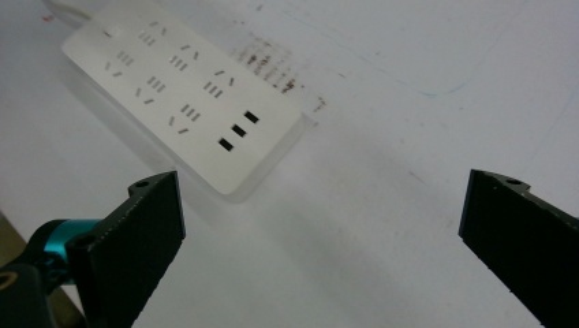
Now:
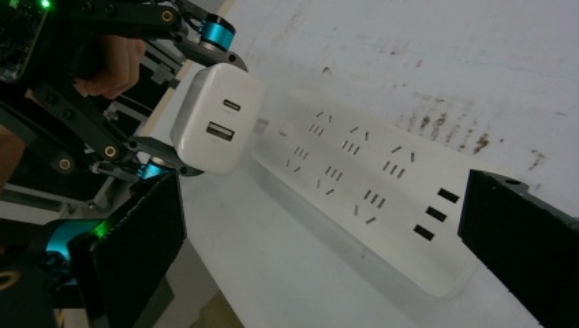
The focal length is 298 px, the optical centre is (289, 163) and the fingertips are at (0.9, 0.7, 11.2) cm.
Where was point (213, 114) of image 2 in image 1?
out of view
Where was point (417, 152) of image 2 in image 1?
[236, 78]
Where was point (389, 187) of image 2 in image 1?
[206, 105]
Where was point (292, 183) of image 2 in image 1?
[109, 87]
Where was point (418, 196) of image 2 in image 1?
[228, 114]
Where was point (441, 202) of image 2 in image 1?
[245, 122]
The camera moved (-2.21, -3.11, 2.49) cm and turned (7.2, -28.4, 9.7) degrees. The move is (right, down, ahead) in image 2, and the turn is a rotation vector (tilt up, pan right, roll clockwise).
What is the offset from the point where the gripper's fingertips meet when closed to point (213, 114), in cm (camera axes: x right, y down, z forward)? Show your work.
In image 1: out of view, so can't triangulate
Estimated depth: about 13.9 cm
Right of the camera = (x - centre x) * depth / focal length = (213 - 289) * 13.9 / 298 = -3.5 cm
Down from the camera = (y - centre y) * depth / focal length = (114 - 163) * 13.9 / 298 = -2.3 cm
From the fingertips = (right, down, depth) - fingertips = (-3.5, -2.3, 13.9) - (0.9, 0.7, 11.2) = (-4.4, -3.0, 2.7) cm
Between the fingers? no
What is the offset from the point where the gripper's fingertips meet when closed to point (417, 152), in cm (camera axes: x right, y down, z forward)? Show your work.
In image 1: (236, 78)
Lens distortion: small
Without the rotation = (236, 78) rotated by (-7.2, 28.4, -9.7) degrees = (376, 113)
Parallax in x = 376 - 417 = -41 px
Pixels from centre = 376 - 289 = 87 px
Depth = (focal length * move right - pixels from centre * move ahead) / parallax = (298 * (-2.21) - 87 * 2.49) / (-41) = (-658.58 - 216.63) / (-41) = -875.21 / (-41) = 21.3 cm
Right of the camera = (x - centre x) * depth / focal length = (417 - 289) * 21.3 / 298 = 9.1 cm
Down from the camera = (y - centre y) * depth / focal length = (152 - 163) * 21.3 / 298 = -0.8 cm
From the fingertips = (right, down, depth) - fingertips = (9.1, -0.8, 21.3) - (0.9, 0.7, 11.2) = (8.2, -1.5, 10.1) cm
Between the fingers? no
